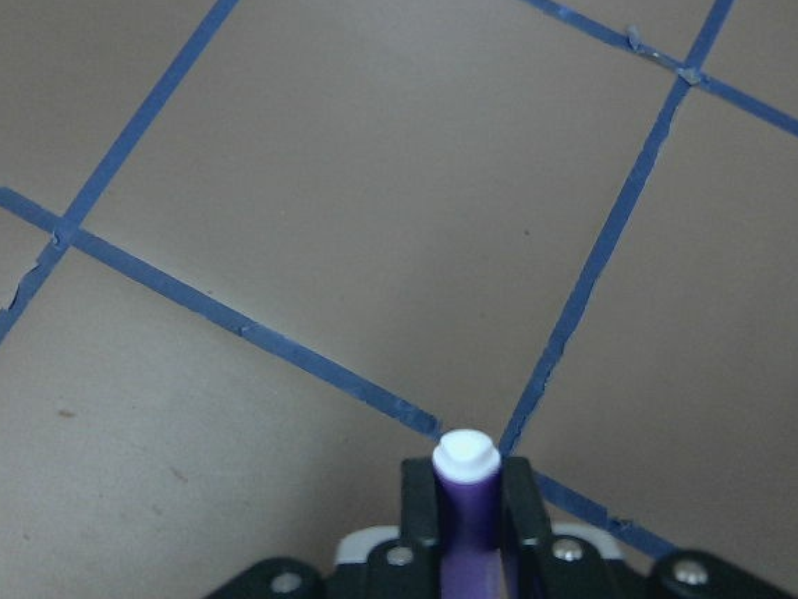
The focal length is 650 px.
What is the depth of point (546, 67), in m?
0.36
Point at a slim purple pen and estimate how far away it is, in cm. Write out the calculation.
Pixel: (464, 459)
Endpoints: (440, 514), (499, 514)
Size in pixels = 499 - 440 = 59 px
Real size ≈ 1.2 cm
Depth = focal length · real size / size in pixels = 650 · 1.2 / 59 = 13.2 cm
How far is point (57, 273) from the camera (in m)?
0.32
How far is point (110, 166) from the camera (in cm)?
33.4
